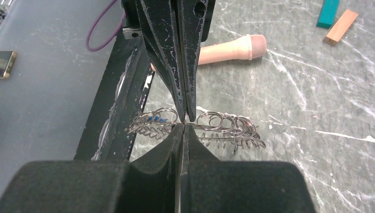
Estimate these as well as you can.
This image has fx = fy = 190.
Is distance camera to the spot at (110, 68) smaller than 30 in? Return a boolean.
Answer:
true
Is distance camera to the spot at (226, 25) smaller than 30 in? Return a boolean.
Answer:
true
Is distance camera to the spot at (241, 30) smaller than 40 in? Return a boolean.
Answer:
true
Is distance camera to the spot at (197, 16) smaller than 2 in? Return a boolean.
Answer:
false
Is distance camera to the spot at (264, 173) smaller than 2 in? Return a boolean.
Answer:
true
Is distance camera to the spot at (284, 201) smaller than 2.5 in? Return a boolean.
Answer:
true
